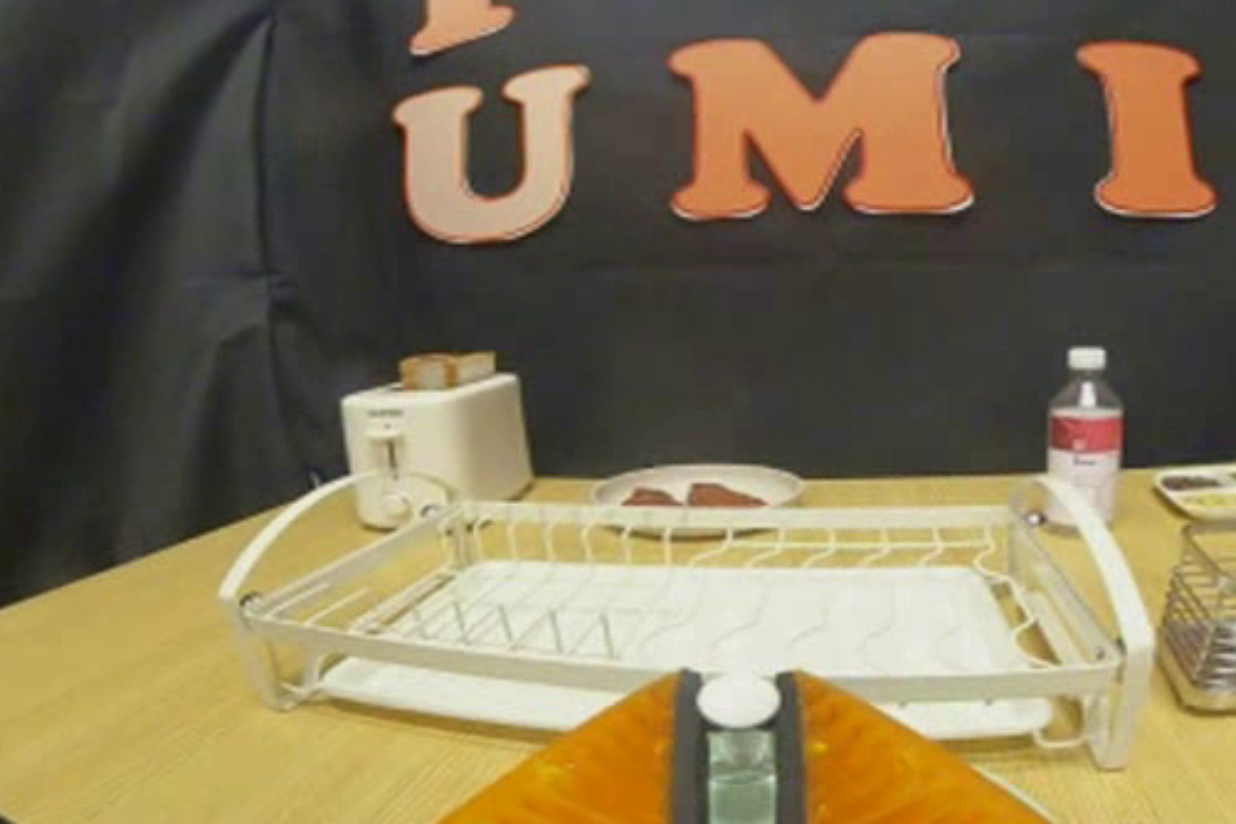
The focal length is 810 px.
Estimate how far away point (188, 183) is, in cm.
91.2
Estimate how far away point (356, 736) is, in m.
0.337
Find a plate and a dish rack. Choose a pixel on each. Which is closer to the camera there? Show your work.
Plate: at (743, 477), depth ≈ 85.4 cm
Dish rack: at (511, 608), depth ≈ 49.7 cm
Comparison: 49.7 < 85.4
Answer: dish rack
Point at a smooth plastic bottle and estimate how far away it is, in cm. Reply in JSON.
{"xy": [1081, 415], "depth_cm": 58.7}
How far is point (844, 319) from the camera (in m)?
0.865
